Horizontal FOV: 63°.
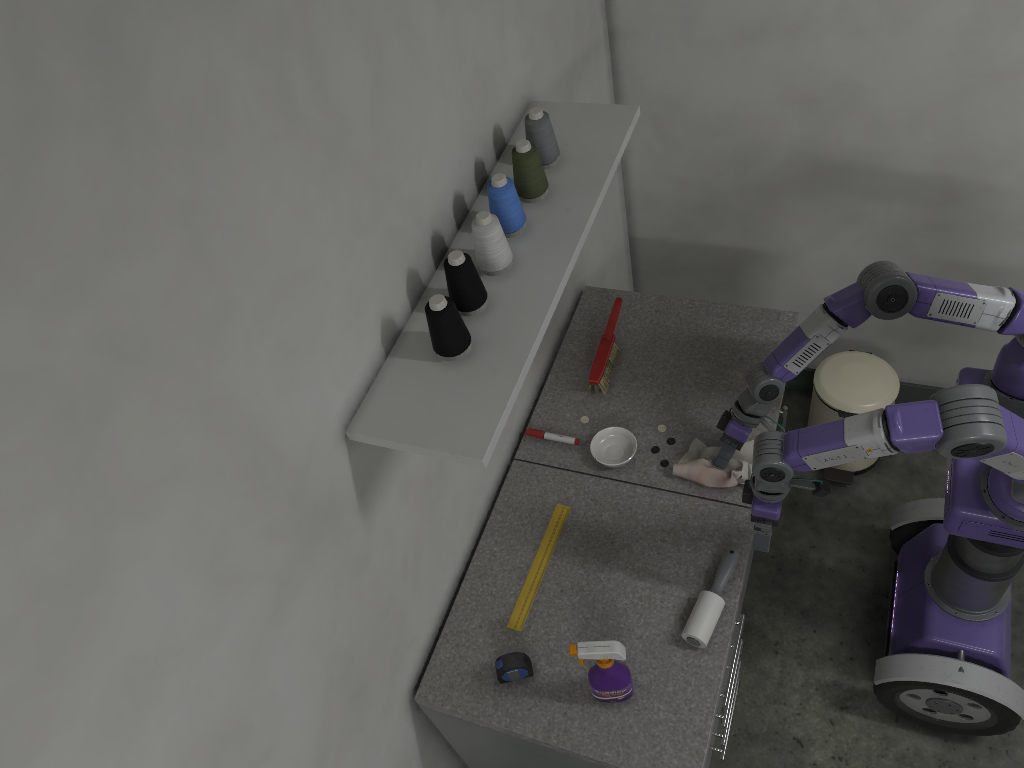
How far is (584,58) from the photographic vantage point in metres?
2.080

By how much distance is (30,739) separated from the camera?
849 mm

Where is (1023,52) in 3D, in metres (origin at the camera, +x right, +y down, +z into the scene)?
(1.169, -0.758, 1.903)

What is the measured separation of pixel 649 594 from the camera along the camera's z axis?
5.727ft

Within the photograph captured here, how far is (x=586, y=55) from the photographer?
2090 millimetres

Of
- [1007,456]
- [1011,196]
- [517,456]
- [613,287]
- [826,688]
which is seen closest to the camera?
[1007,456]

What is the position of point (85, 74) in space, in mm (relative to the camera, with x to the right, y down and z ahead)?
(-402, -292, 785)

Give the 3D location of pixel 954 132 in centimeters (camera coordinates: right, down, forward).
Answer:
(111.9, -63.6, 210.6)

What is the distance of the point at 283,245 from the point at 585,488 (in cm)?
105.1

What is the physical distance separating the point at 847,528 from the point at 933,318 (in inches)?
48.85

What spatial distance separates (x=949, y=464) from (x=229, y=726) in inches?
56.83

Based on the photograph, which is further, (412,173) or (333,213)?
(412,173)

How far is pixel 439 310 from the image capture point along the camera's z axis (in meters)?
1.293

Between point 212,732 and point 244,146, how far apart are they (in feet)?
2.530

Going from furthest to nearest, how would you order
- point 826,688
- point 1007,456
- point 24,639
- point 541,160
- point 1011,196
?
point 826,688, point 1011,196, point 541,160, point 1007,456, point 24,639

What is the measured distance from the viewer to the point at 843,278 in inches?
102.01

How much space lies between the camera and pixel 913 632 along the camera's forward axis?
2140mm

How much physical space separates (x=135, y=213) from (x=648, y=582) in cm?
127.4

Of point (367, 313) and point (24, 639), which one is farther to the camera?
point (367, 313)

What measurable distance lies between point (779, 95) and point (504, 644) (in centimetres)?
155.6

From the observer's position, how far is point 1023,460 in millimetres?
1302

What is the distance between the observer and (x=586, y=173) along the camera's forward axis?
5.271 ft
